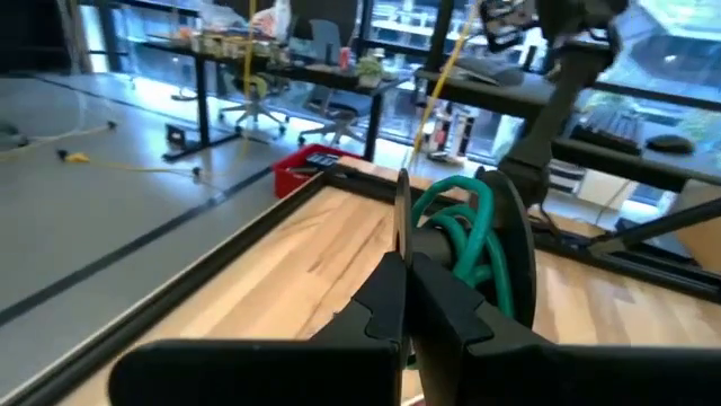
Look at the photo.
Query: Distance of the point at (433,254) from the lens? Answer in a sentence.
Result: Looking through the camera, the point at (433,254) is about 0.12 metres away.
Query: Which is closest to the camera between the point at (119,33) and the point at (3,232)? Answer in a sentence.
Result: Depth-wise, of the point at (119,33) and the point at (3,232), the nearer is the point at (3,232).
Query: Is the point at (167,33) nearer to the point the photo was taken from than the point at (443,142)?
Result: yes
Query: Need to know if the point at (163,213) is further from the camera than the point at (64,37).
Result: no
